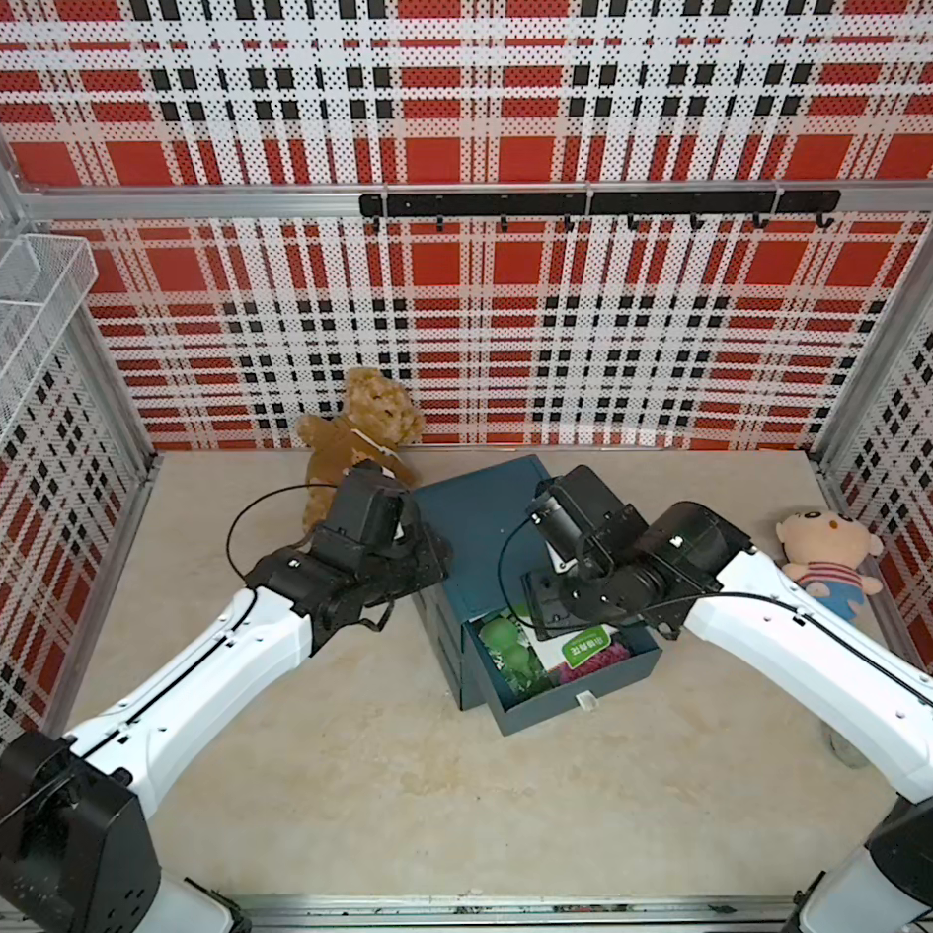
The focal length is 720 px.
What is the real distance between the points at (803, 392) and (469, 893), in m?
0.928
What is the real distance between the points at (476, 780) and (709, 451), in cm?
71.6
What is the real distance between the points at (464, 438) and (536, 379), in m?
0.174
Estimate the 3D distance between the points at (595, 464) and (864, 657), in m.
0.813
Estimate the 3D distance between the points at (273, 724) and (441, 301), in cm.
64.1
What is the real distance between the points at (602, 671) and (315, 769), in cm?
39.3
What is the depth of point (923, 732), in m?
0.436
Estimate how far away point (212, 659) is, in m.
0.508
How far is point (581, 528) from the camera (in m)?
0.566
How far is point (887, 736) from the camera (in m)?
0.444
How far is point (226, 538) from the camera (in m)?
0.646
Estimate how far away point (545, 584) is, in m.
0.680
